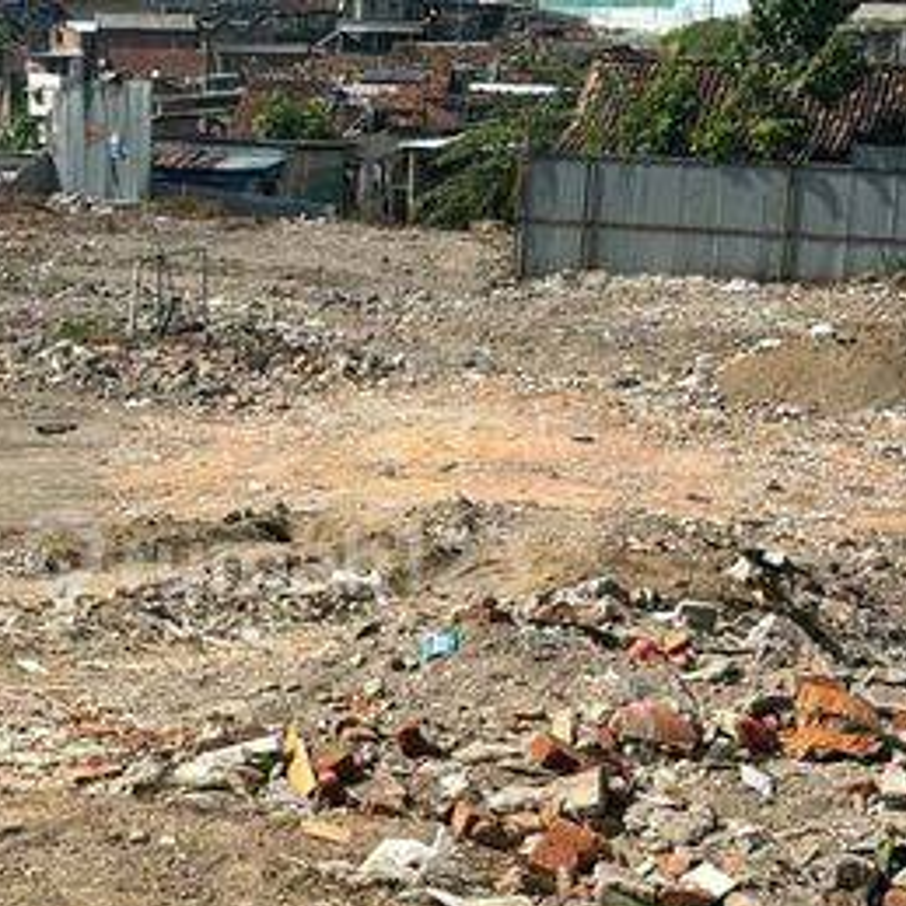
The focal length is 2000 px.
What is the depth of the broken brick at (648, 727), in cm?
688.7
